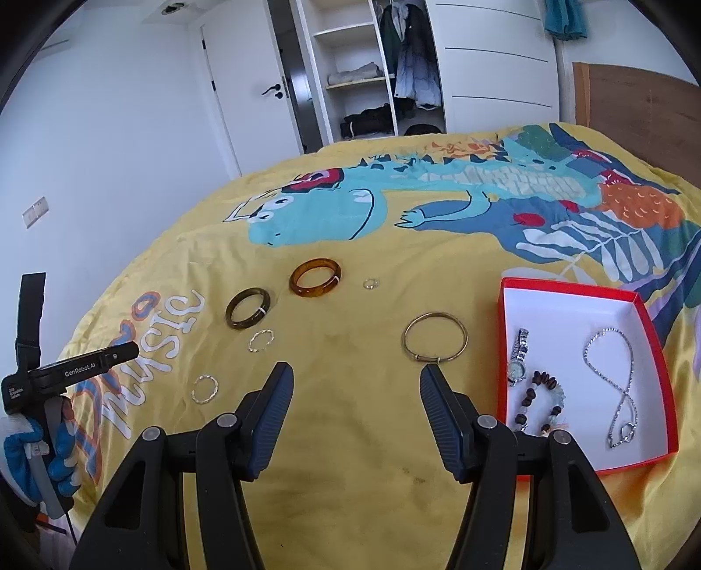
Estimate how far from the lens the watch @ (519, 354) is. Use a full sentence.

Along the camera's viewing axis, the watch @ (519, 354) is 23.4 centimeters out.

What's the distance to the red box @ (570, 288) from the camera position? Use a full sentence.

From the lens, the red box @ (570, 288) is about 23.8 centimeters away.

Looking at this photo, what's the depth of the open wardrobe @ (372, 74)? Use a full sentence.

Measured from the camera, the open wardrobe @ (372, 74) is 115.4 centimeters away.

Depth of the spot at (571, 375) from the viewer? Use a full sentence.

The camera's distance to the spot at (571, 375) comes out to 20.0 centimeters.

